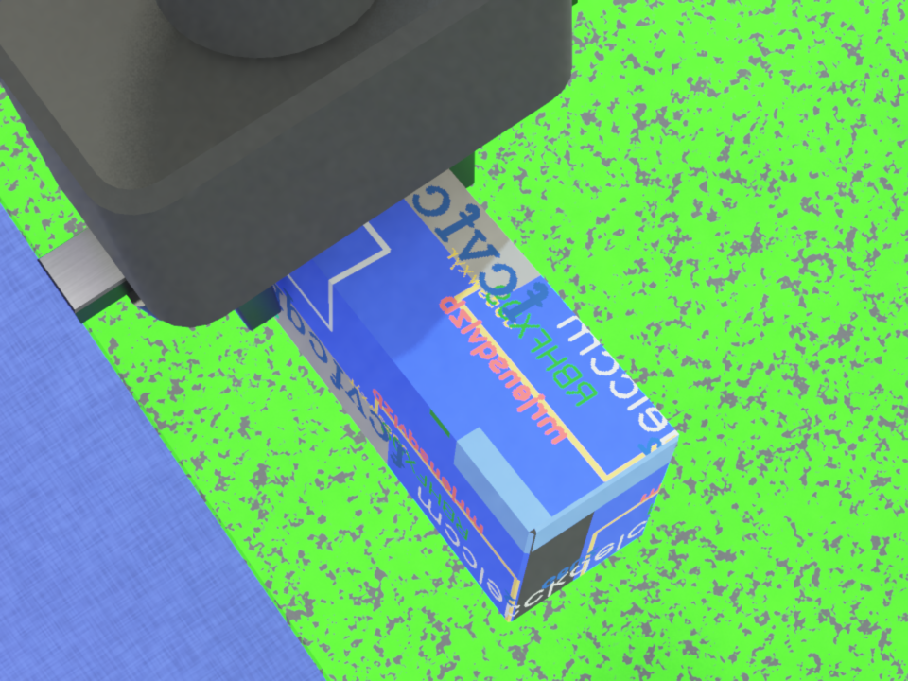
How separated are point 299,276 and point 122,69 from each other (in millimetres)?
89

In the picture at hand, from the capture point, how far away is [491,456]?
0.344 m

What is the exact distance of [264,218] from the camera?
0.317 m

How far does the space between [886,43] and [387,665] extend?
34.3 cm

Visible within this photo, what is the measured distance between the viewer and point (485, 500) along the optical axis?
1.145 feet

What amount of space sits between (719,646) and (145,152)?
0.491 m

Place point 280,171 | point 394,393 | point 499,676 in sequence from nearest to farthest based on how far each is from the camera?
1. point 280,171
2. point 394,393
3. point 499,676

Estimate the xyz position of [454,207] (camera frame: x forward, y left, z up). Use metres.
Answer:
(0.376, 0.000, 0.030)

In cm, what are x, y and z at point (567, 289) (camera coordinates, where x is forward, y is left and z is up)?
(71.7, -4.9, 2.2)

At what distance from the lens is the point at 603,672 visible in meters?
0.725

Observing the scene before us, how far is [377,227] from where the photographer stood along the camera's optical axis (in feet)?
1.222

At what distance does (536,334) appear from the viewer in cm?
36.0

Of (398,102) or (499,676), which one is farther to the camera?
(499,676)

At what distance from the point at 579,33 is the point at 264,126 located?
1.421ft

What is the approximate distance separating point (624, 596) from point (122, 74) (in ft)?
1.540

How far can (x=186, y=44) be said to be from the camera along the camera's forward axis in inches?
12.00

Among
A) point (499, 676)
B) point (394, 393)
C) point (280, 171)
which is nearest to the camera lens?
point (280, 171)

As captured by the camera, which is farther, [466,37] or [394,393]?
[394,393]

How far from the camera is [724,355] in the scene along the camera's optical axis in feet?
2.358

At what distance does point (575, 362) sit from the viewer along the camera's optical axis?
357mm

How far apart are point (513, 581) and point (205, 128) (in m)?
0.124

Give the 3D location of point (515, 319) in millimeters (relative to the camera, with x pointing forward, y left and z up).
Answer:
(362, -13, 5)
